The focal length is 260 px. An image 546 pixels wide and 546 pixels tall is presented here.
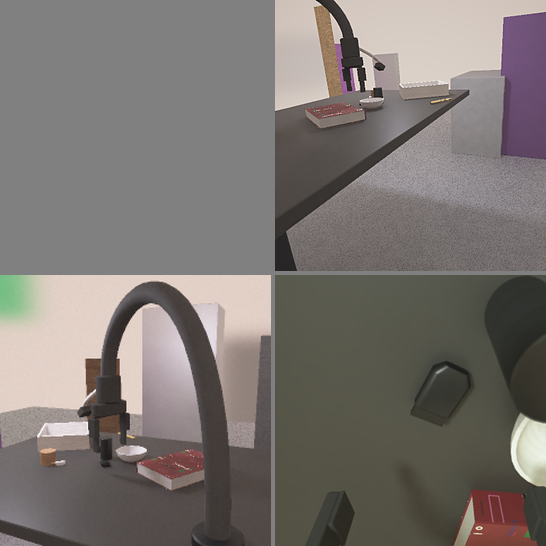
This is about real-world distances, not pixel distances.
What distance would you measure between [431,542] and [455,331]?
251mm

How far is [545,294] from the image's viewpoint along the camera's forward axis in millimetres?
93

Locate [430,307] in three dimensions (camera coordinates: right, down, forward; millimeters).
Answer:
(11, -55, 139)

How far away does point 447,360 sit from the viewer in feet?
0.512

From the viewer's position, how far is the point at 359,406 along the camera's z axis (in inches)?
7.29

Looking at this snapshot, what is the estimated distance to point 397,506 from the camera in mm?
257

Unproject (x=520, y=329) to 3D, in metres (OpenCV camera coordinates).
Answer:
(0.038, -0.028, 0.084)

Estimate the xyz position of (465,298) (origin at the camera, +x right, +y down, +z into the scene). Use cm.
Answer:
(2.9, -5.9, 13.3)

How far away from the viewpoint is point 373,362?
0.163 metres

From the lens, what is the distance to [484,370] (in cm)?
15.7

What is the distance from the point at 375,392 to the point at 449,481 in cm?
10.8

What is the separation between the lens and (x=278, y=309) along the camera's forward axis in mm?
150

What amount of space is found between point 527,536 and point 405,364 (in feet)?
0.605

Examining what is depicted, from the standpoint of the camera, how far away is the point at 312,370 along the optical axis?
171mm

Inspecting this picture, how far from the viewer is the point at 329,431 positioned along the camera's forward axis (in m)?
0.203
